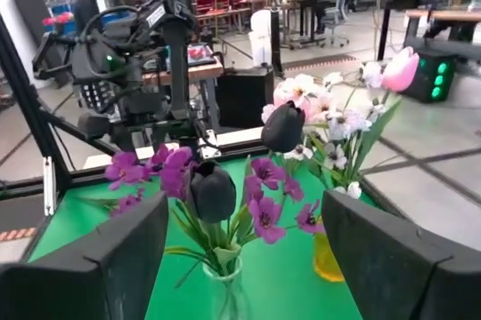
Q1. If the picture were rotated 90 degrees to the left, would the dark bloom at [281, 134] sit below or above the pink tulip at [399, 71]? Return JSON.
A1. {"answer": "below"}

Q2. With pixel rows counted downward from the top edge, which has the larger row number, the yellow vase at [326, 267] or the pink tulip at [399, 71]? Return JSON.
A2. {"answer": "the yellow vase"}

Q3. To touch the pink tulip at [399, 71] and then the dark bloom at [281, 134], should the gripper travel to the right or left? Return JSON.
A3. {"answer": "left"}

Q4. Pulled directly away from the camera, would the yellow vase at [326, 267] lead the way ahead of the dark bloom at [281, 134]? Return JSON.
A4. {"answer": "yes"}

